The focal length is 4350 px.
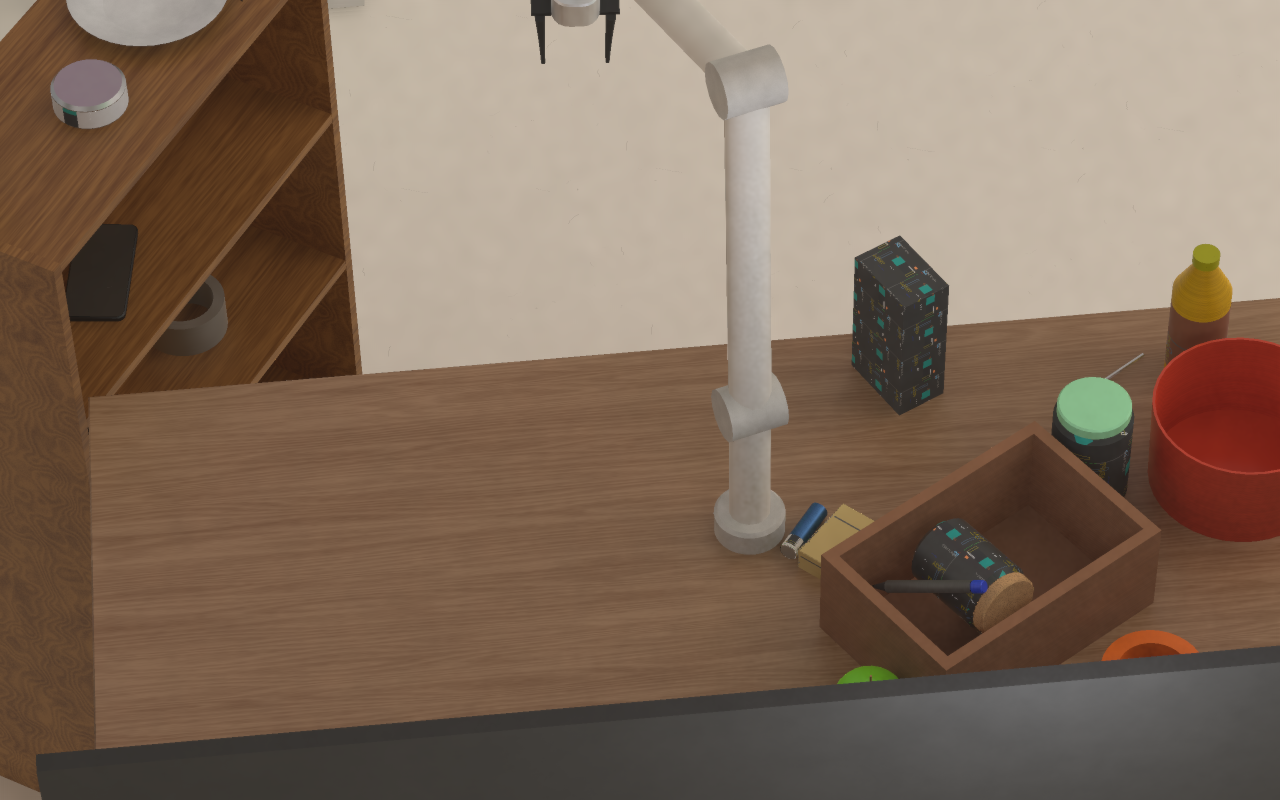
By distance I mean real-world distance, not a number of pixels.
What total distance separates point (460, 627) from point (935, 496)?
0.528m

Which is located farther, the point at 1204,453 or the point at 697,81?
the point at 697,81

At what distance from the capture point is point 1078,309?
6.096m

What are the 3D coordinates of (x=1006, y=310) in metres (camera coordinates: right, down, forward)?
(0.514, -0.125, 6.097)

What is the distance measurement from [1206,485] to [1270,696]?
0.617m

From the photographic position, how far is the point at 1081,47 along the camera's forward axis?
6454mm

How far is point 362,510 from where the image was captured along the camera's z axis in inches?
188.17

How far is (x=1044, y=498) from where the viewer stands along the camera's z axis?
4.729 meters

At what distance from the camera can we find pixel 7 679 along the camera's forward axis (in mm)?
5398

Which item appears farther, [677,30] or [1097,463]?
[1097,463]

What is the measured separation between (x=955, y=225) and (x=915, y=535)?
162.1 centimetres

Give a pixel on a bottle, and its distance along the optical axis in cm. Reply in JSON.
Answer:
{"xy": [1198, 303], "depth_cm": 478.1}

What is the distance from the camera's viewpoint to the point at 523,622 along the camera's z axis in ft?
15.319

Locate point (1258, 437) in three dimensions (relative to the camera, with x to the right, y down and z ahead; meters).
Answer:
(0.686, 0.042, 4.825)

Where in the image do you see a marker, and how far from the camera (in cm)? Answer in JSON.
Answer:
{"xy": [933, 586], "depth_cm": 455.0}

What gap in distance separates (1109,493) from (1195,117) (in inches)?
72.10

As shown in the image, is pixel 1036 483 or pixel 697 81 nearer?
pixel 1036 483

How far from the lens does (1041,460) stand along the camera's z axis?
184.80 inches

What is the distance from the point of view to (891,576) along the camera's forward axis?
4.665 meters
